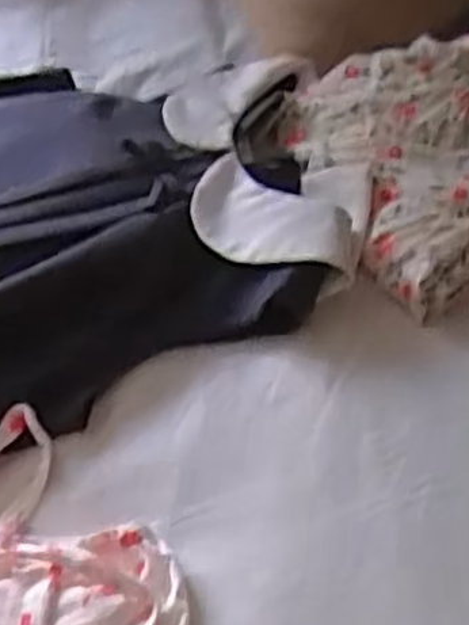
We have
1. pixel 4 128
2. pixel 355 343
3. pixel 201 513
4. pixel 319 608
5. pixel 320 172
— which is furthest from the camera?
pixel 4 128

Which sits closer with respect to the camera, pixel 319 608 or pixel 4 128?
pixel 319 608

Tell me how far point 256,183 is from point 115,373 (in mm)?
167

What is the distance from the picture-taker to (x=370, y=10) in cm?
88.9

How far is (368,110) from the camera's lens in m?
0.665

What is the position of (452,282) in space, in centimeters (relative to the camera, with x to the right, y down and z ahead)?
(14.3, -2.0, 58.3)

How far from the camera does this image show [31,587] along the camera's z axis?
481mm

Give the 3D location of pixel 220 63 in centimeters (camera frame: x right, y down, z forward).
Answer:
(-1.1, -21.2, 78.8)

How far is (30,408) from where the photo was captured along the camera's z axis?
56.0cm

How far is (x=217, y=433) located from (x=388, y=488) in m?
0.112

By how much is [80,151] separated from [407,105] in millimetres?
246

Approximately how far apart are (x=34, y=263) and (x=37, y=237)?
2.8 centimetres

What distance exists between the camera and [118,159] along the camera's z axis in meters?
0.672

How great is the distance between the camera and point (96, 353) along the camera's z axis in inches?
23.47

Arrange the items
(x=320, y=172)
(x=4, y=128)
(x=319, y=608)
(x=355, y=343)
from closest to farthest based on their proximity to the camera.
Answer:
(x=319, y=608) < (x=355, y=343) < (x=320, y=172) < (x=4, y=128)

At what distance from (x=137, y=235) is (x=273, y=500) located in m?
0.220

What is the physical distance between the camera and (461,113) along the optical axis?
0.660 m

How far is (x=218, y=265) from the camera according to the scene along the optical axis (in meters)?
0.615

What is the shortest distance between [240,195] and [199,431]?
17.9 cm

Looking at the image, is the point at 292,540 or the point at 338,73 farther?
the point at 338,73

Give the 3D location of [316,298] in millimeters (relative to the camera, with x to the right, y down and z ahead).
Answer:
(55, -9, 597)

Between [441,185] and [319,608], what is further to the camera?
[441,185]

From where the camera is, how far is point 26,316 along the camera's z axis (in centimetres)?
59.5
